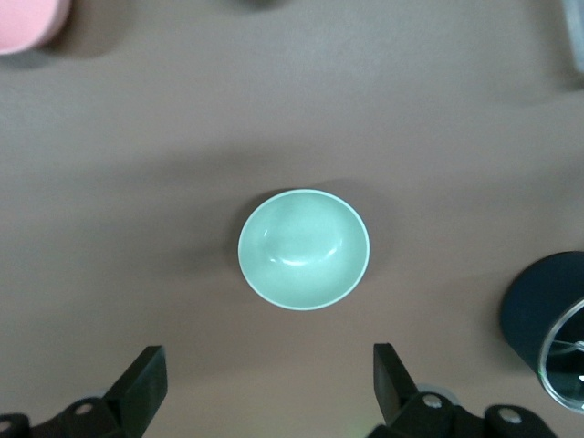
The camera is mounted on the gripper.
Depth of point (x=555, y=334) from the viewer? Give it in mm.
359 millimeters
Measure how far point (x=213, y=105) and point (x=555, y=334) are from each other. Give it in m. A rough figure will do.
0.42 meters
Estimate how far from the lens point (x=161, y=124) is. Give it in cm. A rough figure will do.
37 centimeters
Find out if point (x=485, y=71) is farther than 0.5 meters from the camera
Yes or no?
No
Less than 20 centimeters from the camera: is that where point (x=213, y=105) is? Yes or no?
No
